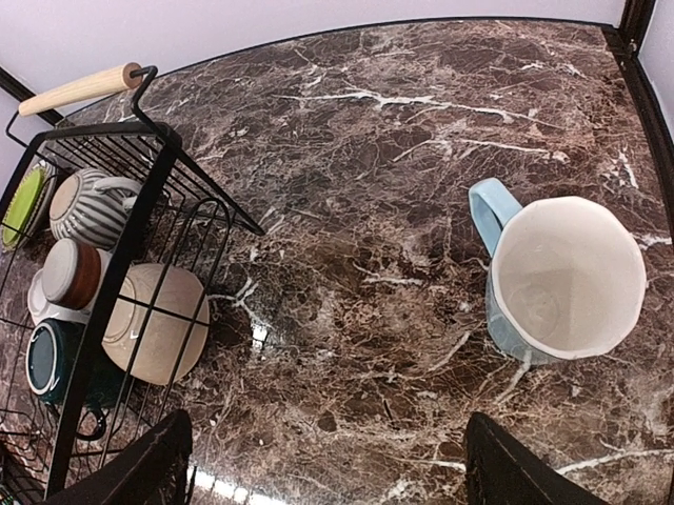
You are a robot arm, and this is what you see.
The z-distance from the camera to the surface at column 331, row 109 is 376 mm.
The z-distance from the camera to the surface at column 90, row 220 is 333 mm.
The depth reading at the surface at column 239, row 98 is 438 mm.
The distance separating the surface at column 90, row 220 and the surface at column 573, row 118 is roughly 509 mm.
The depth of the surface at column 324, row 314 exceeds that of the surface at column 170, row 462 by 220 mm.
